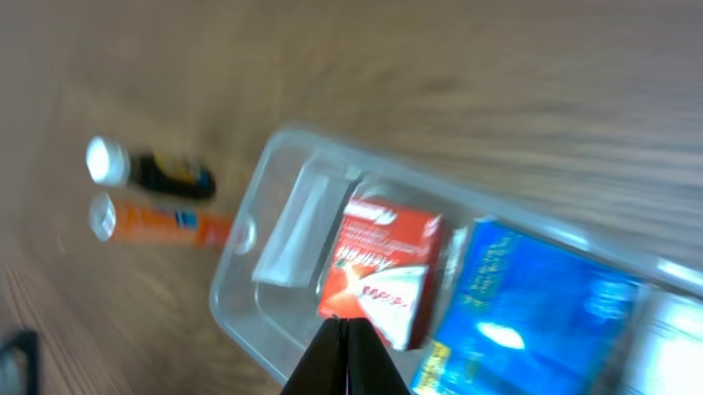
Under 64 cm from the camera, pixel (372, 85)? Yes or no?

yes

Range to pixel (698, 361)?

17.7 cm

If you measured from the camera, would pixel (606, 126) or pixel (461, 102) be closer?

pixel (606, 126)

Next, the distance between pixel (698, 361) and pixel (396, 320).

13.9 cm

